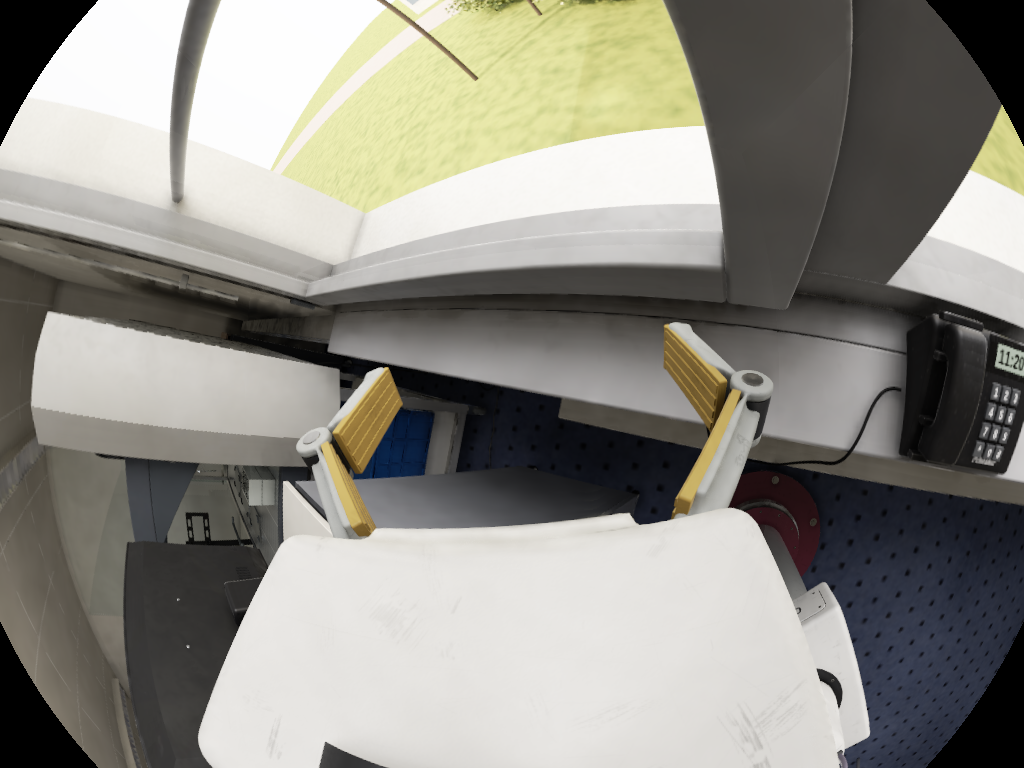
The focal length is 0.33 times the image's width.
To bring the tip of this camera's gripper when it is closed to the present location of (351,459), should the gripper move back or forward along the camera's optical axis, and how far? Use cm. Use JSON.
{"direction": "back", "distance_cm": 3.9}

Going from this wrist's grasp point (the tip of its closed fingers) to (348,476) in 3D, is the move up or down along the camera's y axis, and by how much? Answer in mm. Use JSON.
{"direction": "down", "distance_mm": 46}

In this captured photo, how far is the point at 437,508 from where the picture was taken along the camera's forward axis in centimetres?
68.1

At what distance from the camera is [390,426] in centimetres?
134.9

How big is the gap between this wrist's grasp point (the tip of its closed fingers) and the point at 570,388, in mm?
243

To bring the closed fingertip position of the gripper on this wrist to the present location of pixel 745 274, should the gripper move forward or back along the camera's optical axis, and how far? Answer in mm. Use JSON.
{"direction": "forward", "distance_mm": 31}

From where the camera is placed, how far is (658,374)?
13.63 inches

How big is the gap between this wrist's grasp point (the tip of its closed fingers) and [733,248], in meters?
0.159

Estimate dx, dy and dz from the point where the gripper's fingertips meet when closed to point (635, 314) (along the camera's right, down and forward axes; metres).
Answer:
(0.136, -0.071, 0.198)

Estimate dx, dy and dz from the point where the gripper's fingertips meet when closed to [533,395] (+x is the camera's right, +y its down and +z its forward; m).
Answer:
(0.086, 0.059, 1.296)

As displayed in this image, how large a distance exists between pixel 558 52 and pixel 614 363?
419.73 inches

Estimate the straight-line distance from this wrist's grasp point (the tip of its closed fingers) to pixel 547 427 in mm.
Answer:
1259

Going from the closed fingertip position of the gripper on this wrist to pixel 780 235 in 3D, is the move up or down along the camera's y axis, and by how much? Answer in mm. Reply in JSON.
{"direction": "up", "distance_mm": 77}

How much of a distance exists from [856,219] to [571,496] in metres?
0.941

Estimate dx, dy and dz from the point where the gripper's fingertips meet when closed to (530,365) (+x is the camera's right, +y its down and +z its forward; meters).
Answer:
(0.018, -0.015, 0.271)

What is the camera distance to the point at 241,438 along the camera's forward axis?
1.980 ft

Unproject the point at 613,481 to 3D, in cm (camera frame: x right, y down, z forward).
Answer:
(38.4, 36.9, 121.3)

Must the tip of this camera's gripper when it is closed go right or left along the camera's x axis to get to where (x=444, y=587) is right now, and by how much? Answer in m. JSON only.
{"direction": "left", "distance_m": 0.017}

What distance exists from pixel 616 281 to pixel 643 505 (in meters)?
1.067

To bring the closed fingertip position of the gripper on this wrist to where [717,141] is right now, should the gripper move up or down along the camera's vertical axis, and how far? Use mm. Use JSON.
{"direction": "up", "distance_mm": 92}
